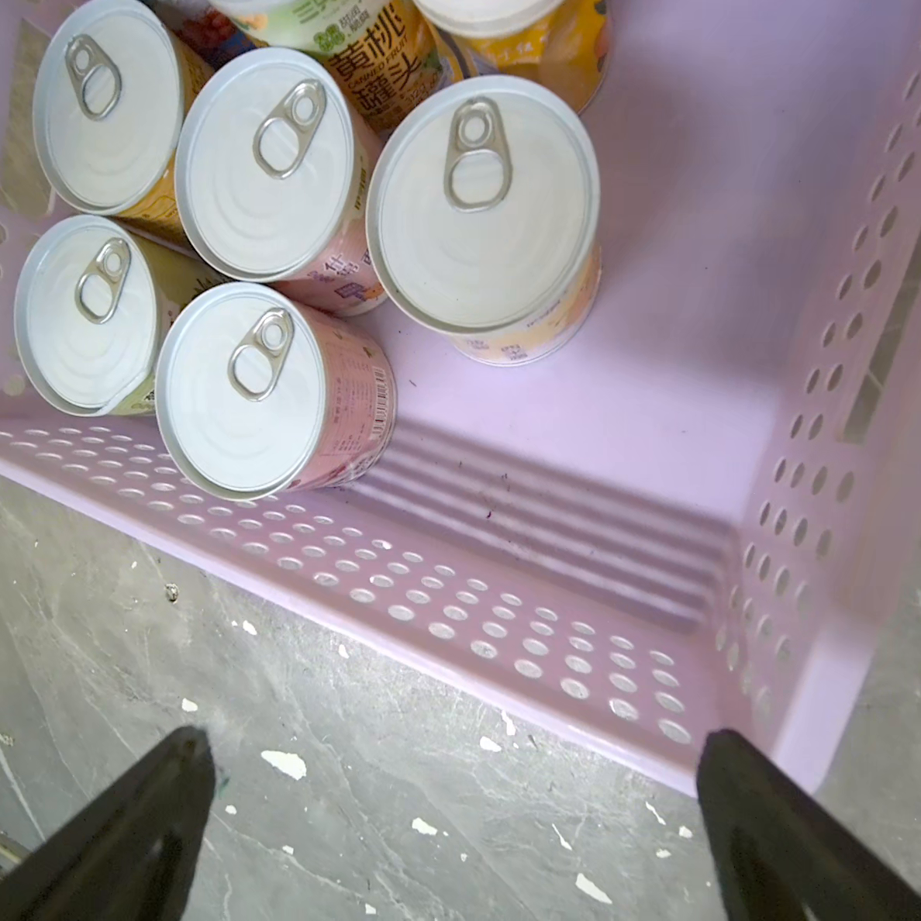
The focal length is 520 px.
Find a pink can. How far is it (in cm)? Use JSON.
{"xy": [277, 395], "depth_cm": 19.3}
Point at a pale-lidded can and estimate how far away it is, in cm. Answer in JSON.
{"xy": [484, 195], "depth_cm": 16.7}
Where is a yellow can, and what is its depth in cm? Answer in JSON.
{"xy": [530, 34], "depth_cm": 16.0}
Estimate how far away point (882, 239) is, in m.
0.17
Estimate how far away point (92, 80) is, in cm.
21.0
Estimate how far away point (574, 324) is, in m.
0.21
